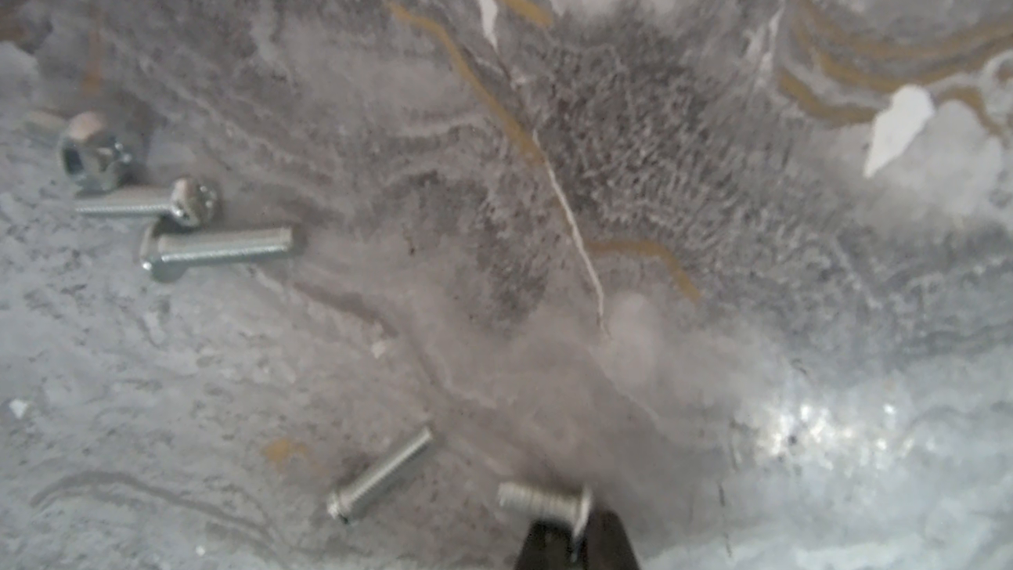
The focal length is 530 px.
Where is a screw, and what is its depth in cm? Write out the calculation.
Location: (346, 503)
Edges: (331, 516), (427, 427)
Span in the image = √((427 − 331)² + (516 − 427)²) = 131 px
Actual span ≈ 2.2 cm
Distance = focal length × actual span ÷ span in the image = 530 × 2.2 ÷ 131 = 8.9 cm
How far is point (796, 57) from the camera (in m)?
0.075
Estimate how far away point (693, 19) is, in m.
0.074
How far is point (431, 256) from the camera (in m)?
0.085
